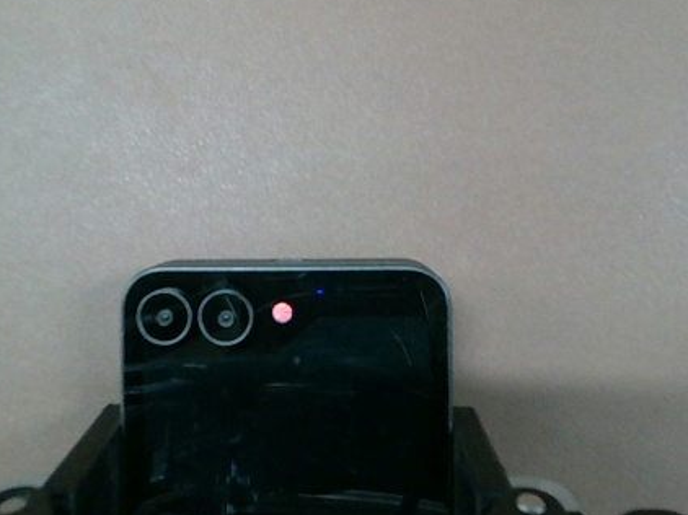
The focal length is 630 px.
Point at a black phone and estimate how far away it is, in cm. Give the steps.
Position in the image: (286, 395)
Edges: (123, 418), (450, 418)
Size in pixels = 450 − 123 = 327 px
Real size ≈ 7.0 cm
Distance = focal length × real size ÷ size in pixels = 630 × 7.0 ÷ 327 = 13.5 cm
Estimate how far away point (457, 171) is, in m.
0.164
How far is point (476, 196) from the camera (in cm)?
16.3
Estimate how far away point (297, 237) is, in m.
0.161
